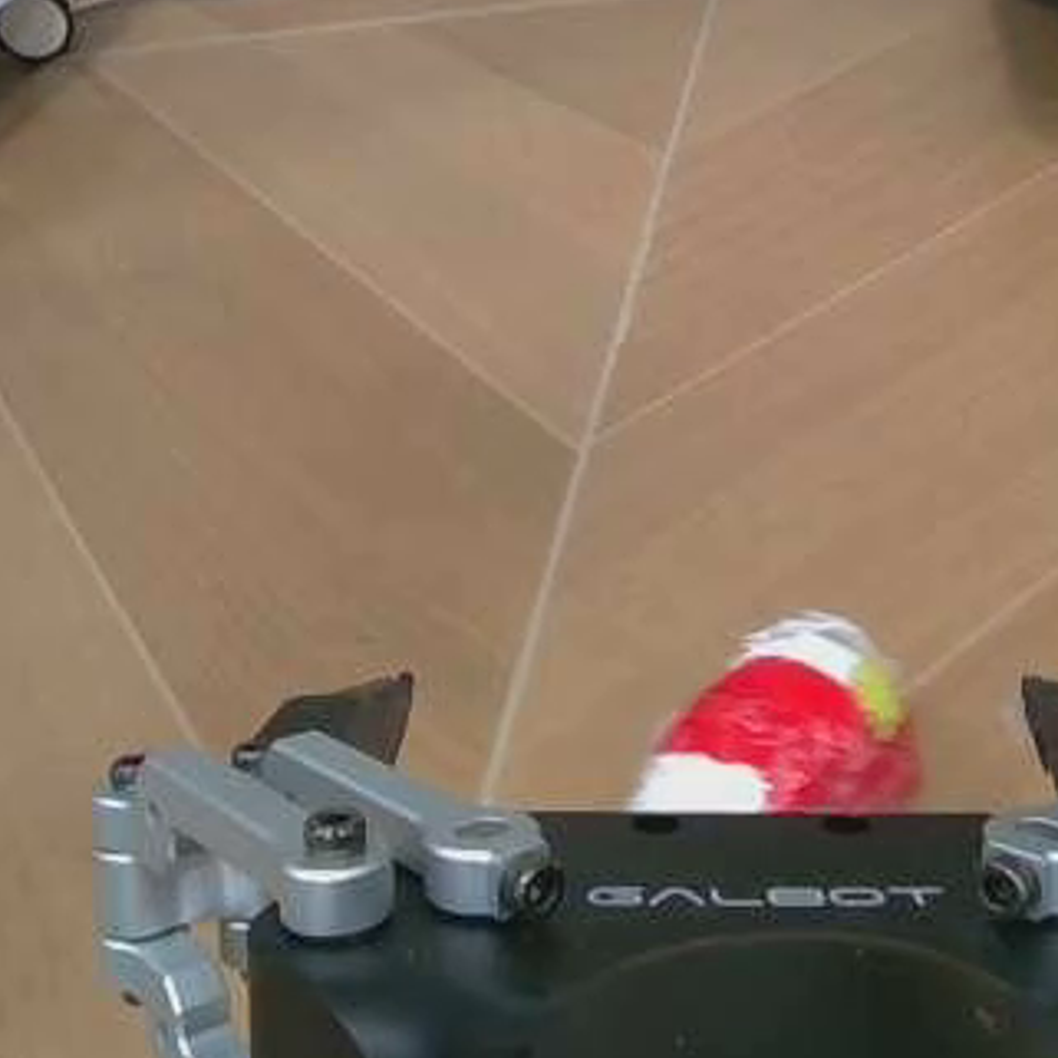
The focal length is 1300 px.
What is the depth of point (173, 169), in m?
0.643
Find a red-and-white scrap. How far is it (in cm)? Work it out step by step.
Location: (782, 736)
Edges: (677, 713), (908, 713)
Apparent span = 908 - 677 = 231 px
True span ≈ 4.7 cm
Distance = focal length * true span / apparent span = 1300 * 4.7 / 231 = 26.5 cm
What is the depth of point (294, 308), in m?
0.515
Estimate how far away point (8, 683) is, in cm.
37.1
